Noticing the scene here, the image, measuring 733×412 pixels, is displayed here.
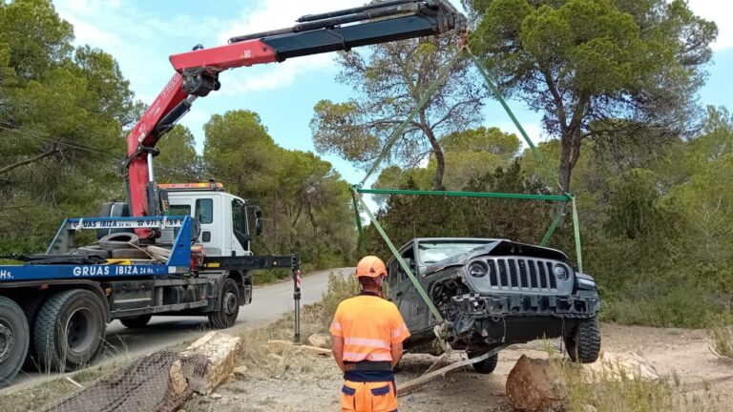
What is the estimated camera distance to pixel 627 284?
14.7m

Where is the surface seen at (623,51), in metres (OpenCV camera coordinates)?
(6.58, -3.97, 15.88)

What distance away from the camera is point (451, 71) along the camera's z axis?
19953 millimetres

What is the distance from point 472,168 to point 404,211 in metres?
15.2

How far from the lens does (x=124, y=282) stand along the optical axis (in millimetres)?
9438

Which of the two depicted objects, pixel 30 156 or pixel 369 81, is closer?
pixel 30 156

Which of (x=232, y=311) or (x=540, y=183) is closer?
(x=232, y=311)

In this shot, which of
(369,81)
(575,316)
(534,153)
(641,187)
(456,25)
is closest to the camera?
(575,316)

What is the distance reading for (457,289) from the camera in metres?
5.86

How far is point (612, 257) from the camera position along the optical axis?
49.0ft

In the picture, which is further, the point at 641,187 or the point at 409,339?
the point at 641,187

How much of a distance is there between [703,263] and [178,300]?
1206 cm

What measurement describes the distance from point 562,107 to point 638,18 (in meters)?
3.34

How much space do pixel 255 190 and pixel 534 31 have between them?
61.6ft

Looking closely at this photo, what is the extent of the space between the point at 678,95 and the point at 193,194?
1405 centimetres

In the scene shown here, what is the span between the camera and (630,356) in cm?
775

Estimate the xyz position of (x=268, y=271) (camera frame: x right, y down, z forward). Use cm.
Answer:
(-501, 335, 3181)

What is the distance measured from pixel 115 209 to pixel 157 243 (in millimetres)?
1376

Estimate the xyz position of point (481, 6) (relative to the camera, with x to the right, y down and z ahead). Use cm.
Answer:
(350, -609, 1891)

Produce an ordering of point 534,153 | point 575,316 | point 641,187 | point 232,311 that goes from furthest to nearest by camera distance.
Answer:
1. point 641,187
2. point 232,311
3. point 534,153
4. point 575,316

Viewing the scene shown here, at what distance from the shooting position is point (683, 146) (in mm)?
20234

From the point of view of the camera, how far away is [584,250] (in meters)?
14.7

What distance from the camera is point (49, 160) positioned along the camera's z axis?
17.2 meters
